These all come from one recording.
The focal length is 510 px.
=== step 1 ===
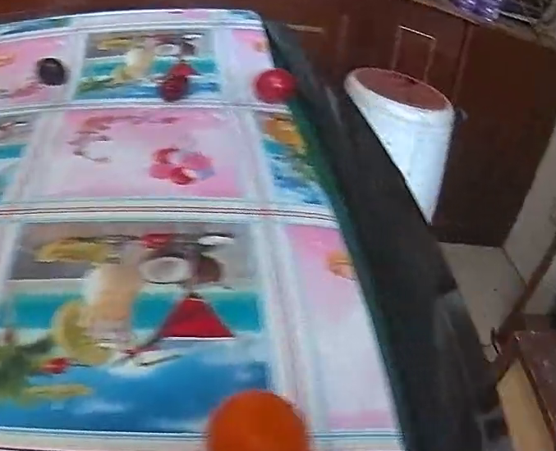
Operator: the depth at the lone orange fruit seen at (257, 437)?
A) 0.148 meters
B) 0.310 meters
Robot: A) 0.148 meters
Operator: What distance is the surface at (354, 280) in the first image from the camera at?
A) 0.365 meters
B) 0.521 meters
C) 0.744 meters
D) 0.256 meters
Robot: D) 0.256 meters
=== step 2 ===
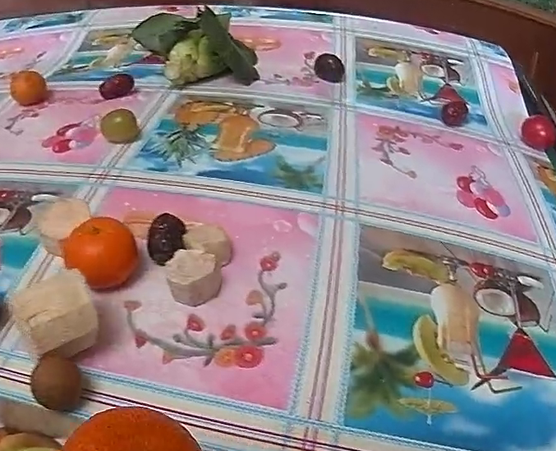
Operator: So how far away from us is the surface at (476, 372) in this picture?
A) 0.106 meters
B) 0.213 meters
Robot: B) 0.213 meters
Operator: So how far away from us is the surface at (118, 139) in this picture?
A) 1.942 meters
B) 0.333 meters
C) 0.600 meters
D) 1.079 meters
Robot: B) 0.333 meters
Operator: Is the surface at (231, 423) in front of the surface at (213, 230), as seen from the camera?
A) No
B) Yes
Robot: B) Yes
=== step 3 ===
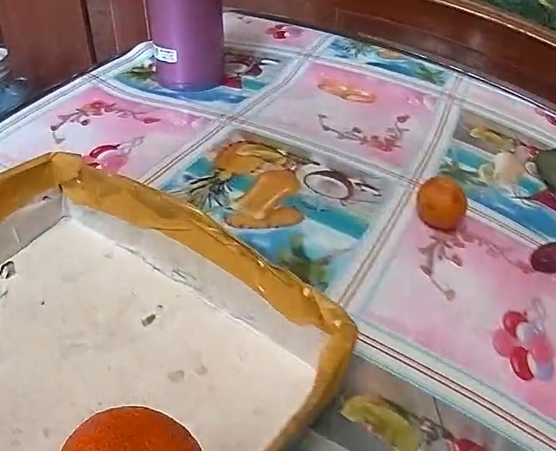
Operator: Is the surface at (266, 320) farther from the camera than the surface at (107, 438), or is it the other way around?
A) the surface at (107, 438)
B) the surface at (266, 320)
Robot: B) the surface at (266, 320)
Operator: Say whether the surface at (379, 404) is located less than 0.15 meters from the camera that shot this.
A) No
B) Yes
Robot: A) No
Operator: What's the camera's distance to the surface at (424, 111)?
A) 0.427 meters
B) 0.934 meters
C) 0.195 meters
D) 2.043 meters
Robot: A) 0.427 meters
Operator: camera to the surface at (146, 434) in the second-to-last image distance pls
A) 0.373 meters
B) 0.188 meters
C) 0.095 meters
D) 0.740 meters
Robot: C) 0.095 meters
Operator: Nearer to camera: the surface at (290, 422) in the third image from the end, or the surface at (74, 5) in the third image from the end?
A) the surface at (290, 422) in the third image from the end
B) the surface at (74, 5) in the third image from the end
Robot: A) the surface at (290, 422) in the third image from the end
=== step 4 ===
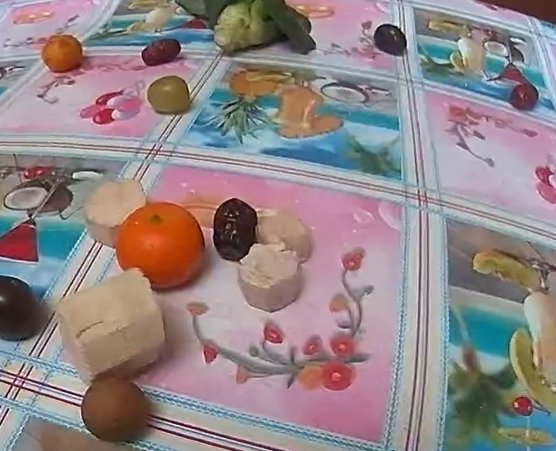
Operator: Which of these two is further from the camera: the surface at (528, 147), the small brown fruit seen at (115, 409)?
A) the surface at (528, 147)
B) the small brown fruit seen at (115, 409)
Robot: A) the surface at (528, 147)
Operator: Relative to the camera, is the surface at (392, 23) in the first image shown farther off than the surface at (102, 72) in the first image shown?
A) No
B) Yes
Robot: B) Yes
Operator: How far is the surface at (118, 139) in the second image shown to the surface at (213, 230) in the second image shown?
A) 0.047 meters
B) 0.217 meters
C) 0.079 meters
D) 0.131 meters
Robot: D) 0.131 meters
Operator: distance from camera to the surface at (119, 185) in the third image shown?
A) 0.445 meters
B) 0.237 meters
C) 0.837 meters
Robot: B) 0.237 meters
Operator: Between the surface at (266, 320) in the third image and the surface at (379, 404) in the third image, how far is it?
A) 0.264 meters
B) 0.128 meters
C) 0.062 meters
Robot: C) 0.062 meters
